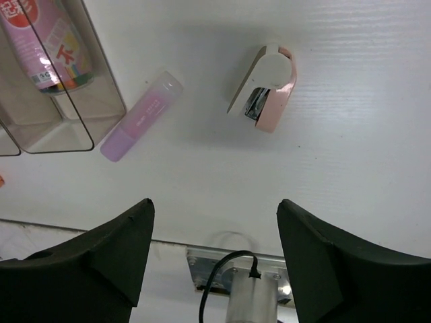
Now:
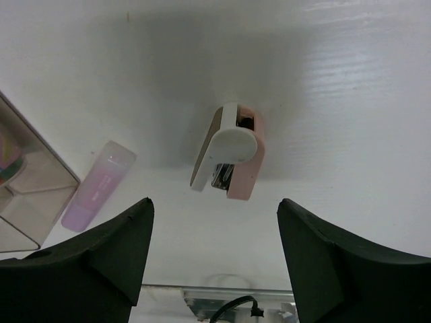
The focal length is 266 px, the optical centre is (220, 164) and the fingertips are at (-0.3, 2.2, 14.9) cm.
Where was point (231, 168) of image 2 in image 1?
[266, 96]
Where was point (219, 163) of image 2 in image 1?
[258, 87]
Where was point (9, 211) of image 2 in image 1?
[50, 136]
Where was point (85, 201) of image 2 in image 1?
[129, 126]
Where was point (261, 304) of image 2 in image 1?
[259, 267]
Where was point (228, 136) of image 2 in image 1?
[271, 61]
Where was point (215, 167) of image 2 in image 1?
[253, 93]
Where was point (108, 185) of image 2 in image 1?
[155, 110]
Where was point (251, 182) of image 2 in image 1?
[279, 111]
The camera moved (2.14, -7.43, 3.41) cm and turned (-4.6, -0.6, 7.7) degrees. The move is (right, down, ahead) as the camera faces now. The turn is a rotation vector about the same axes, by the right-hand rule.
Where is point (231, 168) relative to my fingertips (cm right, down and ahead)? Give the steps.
Same point in image 1: (266, 96)
Lens distortion: small
With the camera's turn undone = (266, 96) rotated by (4.6, 0.6, -7.7) degrees = (259, 67)
Parallax in y = 67 − 168 = -101 px
Pixels from centre = 67 − 164 = -97 px
Depth = (focal length × move down − pixels from centre × move ahead) / parallax = (266 × (-7.43) − (-97) × 3.41) / (-101) = (-1976.38 − (-330.77)) / (-101) = -1645.61 / (-101) = 16.3 cm
Right of the camera = (x − centre x) × depth / focal length = (231 − 220) × 16.3 / 266 = 0.7 cm
Down from the camera = (y − centre y) × depth / focal length = (168 − 164) × 16.3 / 266 = 0.2 cm
From the fingertips = (right, down, depth) − fingertips = (0.7, 0.2, 16.3) − (-0.3, 2.2, 14.9) = (1.0, -2.0, 1.4) cm
Between the fingers? no
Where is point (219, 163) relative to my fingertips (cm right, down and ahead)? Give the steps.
Same point in image 1: (258, 87)
Lens distortion: small
With the camera's turn undone = (258, 87) rotated by (4.6, 0.6, -7.7) degrees = (249, 58)
Parallax in y = 58 − 163 = -105 px
Pixels from centre = 58 − 164 = -106 px
Depth = (focal length × move down − pixels from centre × move ahead) / parallax = (266 × (-7.43) − (-106) × 3.41) / (-105) = (-1976.38 − (-361.46)) / (-105) = -1614.92 / (-105) = 15.4 cm
Right of the camera = (x − centre x) × depth / focal length = (219 − 220) × 15.4 / 266 = -0.1 cm
Down from the camera = (y − centre y) × depth / focal length = (163 − 164) × 15.4 / 266 = -0.1 cm
From the fingertips = (right, down, depth) − fingertips = (-0.1, -0.1, 15.4) − (-0.3, 2.2, 14.9) = (0.2, -2.3, 0.5) cm
Between the fingers? no
